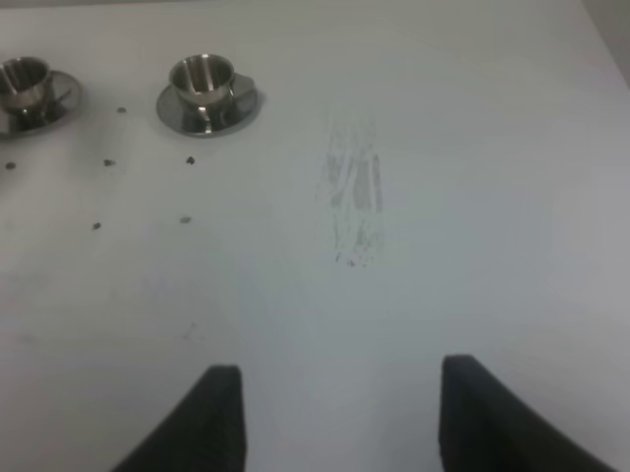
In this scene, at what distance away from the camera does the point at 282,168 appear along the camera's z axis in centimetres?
51.3

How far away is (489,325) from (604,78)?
0.31m

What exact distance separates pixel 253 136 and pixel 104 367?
0.804 feet

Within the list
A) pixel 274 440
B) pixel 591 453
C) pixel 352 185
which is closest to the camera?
pixel 591 453

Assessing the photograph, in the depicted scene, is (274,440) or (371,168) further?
(371,168)

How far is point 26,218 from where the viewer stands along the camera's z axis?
491mm

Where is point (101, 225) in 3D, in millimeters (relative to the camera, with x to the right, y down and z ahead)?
(-171, -12, 482)

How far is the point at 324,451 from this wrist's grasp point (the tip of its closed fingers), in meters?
0.25

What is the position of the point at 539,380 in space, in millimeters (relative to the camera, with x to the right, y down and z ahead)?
(143, 88, 376)

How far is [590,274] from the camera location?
42.4 cm

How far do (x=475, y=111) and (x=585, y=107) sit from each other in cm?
9.6

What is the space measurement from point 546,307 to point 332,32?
381mm

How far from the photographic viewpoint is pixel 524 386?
374 mm

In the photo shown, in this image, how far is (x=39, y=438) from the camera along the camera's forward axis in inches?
3.56

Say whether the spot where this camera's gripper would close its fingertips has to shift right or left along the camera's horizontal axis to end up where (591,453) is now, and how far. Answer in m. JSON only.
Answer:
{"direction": "right", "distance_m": 0.044}

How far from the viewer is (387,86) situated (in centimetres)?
57.7

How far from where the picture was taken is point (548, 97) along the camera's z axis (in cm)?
55.1

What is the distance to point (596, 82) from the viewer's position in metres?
0.56

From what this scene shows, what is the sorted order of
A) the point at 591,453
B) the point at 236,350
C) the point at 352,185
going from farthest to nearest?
1. the point at 352,185
2. the point at 236,350
3. the point at 591,453

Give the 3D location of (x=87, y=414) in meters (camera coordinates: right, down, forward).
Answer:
(-0.038, 0.029, 0.101)

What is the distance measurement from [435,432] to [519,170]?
24.0 cm

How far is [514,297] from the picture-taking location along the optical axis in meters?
0.42

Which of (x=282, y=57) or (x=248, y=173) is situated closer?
(x=248, y=173)

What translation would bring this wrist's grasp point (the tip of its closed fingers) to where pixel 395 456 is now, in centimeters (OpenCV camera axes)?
(4.4, 9.6, 23.1)

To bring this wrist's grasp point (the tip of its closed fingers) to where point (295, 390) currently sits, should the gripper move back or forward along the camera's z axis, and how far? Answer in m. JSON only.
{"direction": "forward", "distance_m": 0.261}

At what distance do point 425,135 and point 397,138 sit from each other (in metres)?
0.03

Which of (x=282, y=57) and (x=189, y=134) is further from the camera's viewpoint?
(x=282, y=57)
